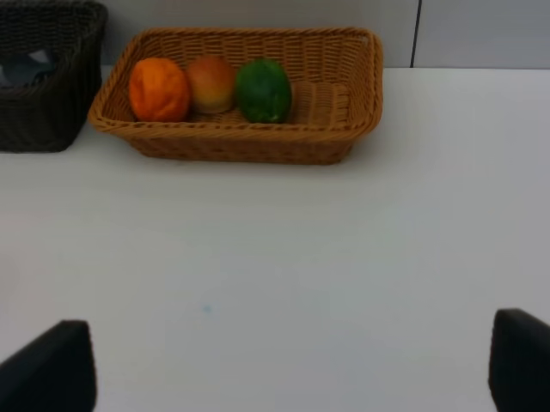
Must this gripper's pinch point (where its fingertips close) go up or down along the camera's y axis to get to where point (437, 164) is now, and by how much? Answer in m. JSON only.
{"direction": "up", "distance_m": 0.075}

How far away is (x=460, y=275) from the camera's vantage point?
450 millimetres

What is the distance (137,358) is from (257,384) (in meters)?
0.099

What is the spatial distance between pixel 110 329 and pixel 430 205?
1.021ft

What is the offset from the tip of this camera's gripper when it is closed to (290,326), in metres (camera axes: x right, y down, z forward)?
(0.008, 0.068, 0.308)

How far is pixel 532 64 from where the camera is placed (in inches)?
25.12

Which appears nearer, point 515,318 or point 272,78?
point 515,318

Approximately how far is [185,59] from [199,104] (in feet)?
0.294

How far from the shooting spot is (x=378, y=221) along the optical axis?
0.497 meters

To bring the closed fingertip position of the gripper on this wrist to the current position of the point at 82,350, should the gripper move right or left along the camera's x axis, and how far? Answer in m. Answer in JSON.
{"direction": "left", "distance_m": 0.042}

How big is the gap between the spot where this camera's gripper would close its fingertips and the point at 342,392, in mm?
292

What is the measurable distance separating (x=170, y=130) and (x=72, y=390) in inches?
16.84

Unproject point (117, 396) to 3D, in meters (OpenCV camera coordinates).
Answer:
(-0.120, 0.143, 0.397)

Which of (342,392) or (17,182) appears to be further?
(17,182)

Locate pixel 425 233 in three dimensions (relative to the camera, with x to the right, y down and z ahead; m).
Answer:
(0.137, 0.024, 0.483)

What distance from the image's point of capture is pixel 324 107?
609 mm

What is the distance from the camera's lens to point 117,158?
23.03 inches

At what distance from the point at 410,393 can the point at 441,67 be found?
16.79 inches

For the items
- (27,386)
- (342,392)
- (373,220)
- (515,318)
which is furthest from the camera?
(373,220)

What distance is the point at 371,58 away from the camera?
574mm

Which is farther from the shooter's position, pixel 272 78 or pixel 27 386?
pixel 272 78

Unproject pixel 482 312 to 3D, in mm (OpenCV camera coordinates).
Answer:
(165, 85, 425)

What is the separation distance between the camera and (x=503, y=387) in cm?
11.7

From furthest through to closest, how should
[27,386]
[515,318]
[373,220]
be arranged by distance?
[373,220]
[515,318]
[27,386]

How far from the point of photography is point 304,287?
0.452 meters

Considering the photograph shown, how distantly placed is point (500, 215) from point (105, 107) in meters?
0.408

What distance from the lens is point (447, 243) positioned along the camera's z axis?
0.474 meters
